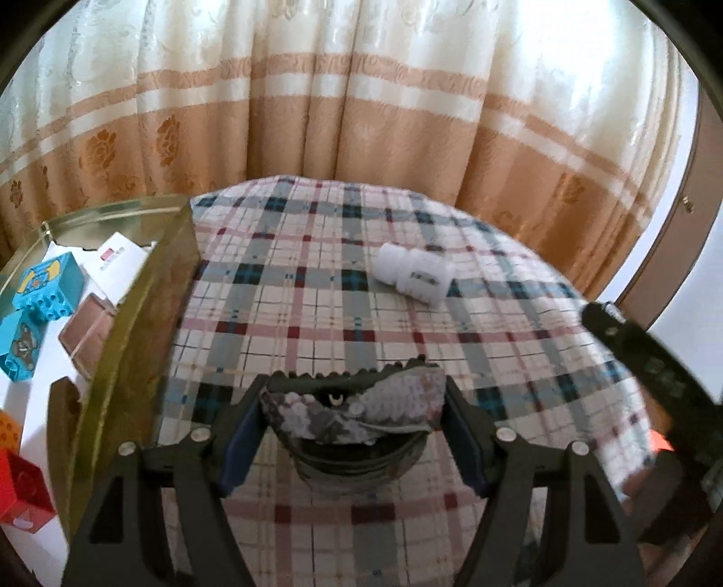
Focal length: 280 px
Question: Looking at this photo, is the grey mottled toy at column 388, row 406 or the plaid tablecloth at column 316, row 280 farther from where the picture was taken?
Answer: plaid tablecloth

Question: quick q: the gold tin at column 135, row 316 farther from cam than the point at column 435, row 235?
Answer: No

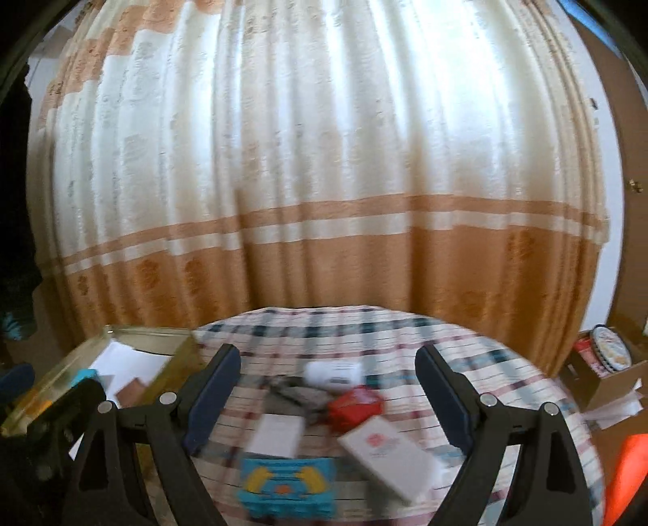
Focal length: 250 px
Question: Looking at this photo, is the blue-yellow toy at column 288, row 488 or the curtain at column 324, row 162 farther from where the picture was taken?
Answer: curtain

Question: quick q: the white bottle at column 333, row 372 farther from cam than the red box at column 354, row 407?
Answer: Yes

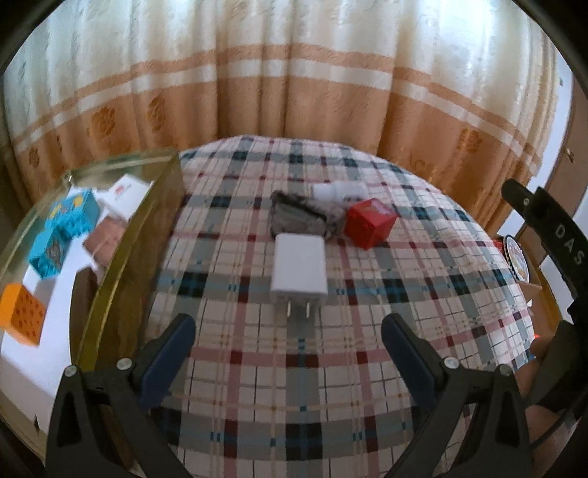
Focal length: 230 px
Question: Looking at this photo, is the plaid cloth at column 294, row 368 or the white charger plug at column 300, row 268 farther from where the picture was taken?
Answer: white charger plug

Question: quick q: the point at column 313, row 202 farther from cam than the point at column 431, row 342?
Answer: Yes

